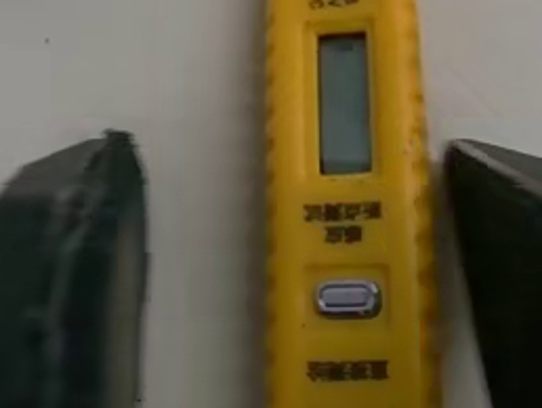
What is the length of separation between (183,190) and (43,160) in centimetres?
1.9

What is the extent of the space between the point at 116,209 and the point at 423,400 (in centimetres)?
3.7

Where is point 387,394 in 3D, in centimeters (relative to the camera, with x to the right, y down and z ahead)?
(1.1, 1.8, 8.1)

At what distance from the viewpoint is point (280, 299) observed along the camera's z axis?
0.280 ft

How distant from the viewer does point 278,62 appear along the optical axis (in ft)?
0.318

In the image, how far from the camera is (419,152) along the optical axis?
0.097 meters

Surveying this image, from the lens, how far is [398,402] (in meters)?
0.081

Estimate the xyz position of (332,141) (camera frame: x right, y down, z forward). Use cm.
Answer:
(0.7, -0.7, 9.5)

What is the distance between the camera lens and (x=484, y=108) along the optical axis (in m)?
0.095

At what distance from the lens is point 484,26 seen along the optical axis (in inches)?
3.85

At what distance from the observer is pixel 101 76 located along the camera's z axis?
96 mm

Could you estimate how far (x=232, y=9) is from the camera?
0.326 ft

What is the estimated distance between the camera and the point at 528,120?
0.095m

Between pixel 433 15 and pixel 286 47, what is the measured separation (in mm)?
18

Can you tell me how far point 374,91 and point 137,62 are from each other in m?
0.028

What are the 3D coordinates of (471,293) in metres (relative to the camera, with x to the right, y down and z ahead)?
(0.023, 0.010, 0.097)

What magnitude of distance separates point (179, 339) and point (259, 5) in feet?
0.136

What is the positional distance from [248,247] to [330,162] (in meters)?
0.013
